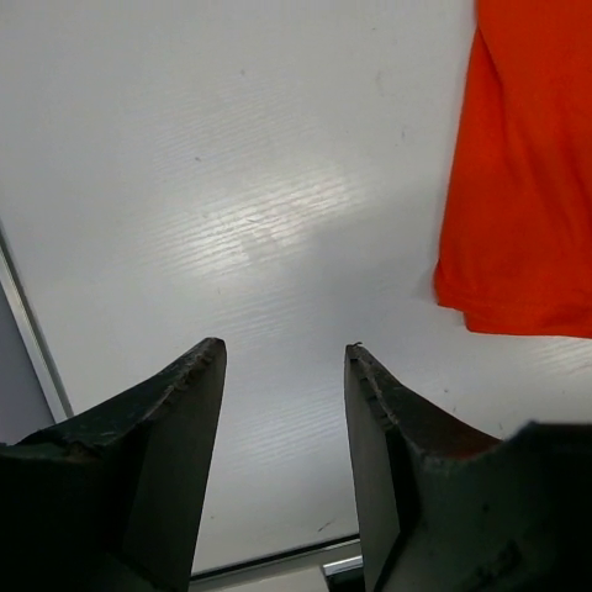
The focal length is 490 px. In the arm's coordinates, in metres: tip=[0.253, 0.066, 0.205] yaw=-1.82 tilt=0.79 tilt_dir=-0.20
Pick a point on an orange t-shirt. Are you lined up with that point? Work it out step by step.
Orange t-shirt: pixel (567, 234)
Where the gripper would land, going straight down: (308, 297)
Error right in the picture ≈ 0.174 m
Error up in the picture ≈ 0.045 m
Picture right, in the arm's axes = (cos(yaw), sin(yaw)) = (cos(-1.82), sin(-1.82)) = (-0.247, -0.969)
Picture up, in the arm's axes = (-sin(yaw), cos(yaw)) = (0.969, -0.247)
Move = error right × picture right + error up × picture up = 0.174 × (-0.247, -0.969) + 0.045 × (0.969, -0.247) = (0.001, -0.180) m
Goal = tip + move = (0.253, 0.066) + (0.001, -0.180) = (0.254, -0.114) m
Length of the move = √(0.001² + (-0.180)²) = 0.180 m
Lined up (within 0.02 m)? 0.180 ≥ 0.02, so no
